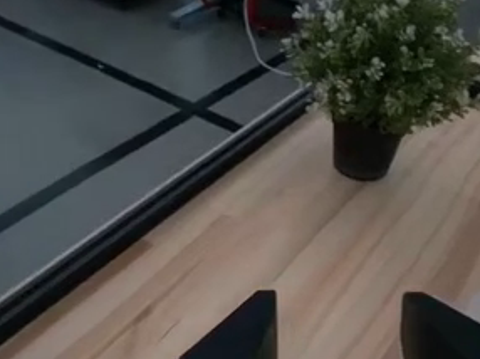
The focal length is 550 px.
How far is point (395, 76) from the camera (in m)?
0.483
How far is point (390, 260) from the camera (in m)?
0.529
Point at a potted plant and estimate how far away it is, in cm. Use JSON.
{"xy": [380, 51], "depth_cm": 48.6}
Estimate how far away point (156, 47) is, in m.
2.759
